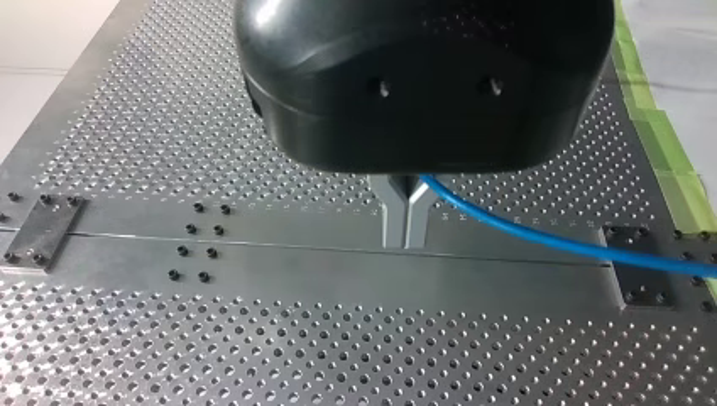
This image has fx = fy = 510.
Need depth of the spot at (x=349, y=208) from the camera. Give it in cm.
58.3 cm
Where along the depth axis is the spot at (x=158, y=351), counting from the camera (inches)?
18.5 in
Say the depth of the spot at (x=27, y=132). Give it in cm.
66.6 cm
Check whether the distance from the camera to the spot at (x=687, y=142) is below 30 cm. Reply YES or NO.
NO
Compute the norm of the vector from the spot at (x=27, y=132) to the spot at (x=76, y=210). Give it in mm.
176 mm
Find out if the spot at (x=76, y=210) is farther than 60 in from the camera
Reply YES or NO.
NO
